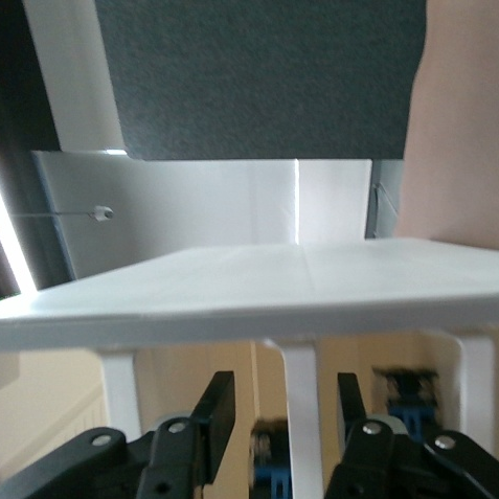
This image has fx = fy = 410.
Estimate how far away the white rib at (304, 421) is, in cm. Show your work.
Real span ≈ 1.1 cm
Edge pixels: (289, 423), (319, 421)
Span in pixels = √((319 - 289)² + (423 - 421)²) = 30 px
Distance = focal length × real span / span in pixels = 410 × 1.1 / 30 = 15.0 cm
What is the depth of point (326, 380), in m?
0.218
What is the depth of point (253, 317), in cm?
13.8
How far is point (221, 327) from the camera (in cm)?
13.8
